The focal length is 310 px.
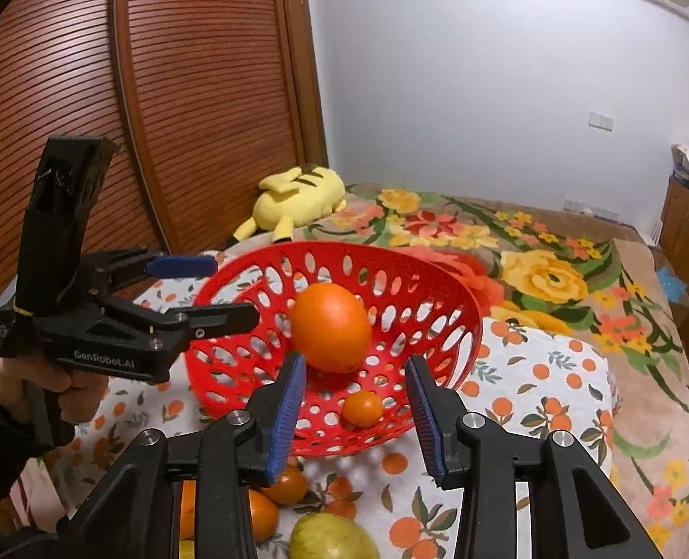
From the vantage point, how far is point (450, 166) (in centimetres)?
192.1

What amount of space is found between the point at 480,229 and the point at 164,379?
1.15 metres

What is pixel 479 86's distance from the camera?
1492 mm

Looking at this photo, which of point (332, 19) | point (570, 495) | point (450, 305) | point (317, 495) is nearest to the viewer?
point (570, 495)

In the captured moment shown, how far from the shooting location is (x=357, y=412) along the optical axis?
242 millimetres

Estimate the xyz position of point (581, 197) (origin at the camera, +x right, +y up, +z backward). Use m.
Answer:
(1.545, 0.543, -1.517)

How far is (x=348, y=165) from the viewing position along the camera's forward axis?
7.644 ft

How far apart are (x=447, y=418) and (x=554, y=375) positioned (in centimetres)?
27.0

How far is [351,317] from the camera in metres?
0.27

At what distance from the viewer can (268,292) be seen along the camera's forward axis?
330 millimetres

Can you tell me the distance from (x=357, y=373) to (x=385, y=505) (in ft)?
0.46

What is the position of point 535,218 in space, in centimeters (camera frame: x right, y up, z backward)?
(80.1, 25.7, -109.4)

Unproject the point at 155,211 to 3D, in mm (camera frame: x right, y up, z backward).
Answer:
(-567, 202, -778)

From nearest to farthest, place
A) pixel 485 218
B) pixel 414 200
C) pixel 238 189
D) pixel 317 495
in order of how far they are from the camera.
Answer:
1. pixel 317 495
2. pixel 238 189
3. pixel 485 218
4. pixel 414 200

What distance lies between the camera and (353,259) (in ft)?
1.12

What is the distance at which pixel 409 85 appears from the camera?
1714mm

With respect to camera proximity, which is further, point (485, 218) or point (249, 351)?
point (485, 218)

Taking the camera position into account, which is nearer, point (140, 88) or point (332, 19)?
point (140, 88)

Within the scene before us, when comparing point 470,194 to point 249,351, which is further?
point 470,194

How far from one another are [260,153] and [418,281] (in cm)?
101.1

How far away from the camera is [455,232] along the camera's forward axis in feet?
3.54

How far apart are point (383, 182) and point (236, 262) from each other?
2.13 m

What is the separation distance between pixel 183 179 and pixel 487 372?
0.95m
